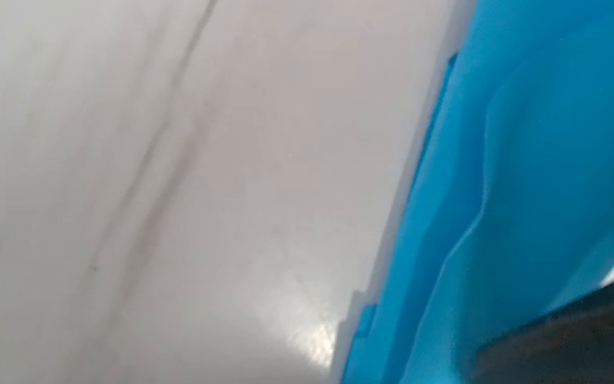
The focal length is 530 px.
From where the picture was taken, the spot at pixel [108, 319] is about three inches away.
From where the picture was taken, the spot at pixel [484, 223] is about four inches away.
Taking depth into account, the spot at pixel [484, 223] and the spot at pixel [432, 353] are one inch apart.
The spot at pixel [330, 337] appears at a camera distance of four inches.
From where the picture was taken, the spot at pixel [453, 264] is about four inches away.
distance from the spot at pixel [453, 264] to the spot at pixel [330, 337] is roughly one inch
